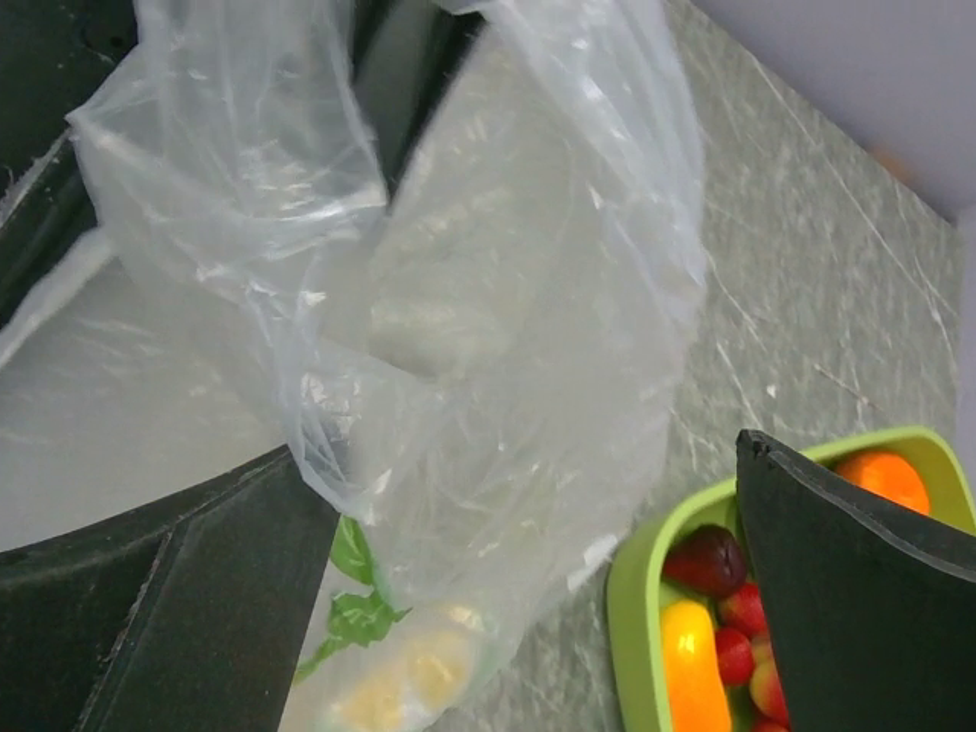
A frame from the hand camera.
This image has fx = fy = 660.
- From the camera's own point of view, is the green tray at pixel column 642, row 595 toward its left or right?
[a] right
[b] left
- [a]
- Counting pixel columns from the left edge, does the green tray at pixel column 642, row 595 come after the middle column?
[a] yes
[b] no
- [a]
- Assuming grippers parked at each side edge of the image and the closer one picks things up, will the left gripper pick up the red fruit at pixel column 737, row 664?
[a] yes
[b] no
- [b]
